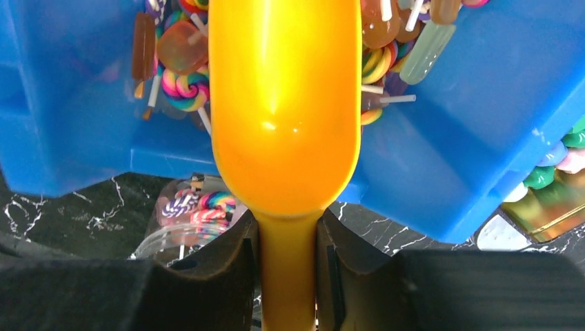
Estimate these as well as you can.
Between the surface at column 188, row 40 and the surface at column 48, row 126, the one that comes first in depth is the surface at column 48, row 126.
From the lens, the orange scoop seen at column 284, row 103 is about 13.1 centimeters away.
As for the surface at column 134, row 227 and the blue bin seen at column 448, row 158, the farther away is the surface at column 134, row 227.
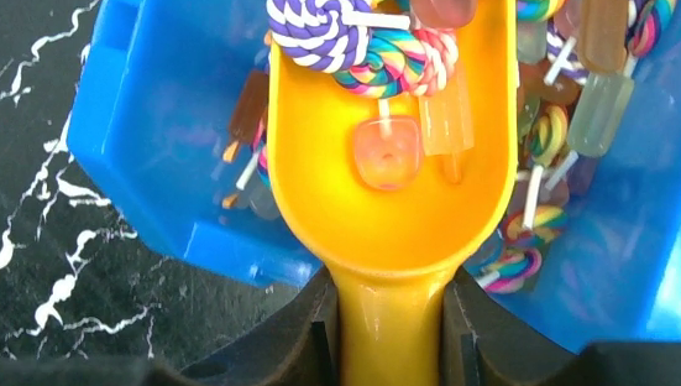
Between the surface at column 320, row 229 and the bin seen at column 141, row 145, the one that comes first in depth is the surface at column 320, row 229.
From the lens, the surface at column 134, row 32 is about 13.1 centimeters away.
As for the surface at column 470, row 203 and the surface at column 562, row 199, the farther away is the surface at column 562, row 199.
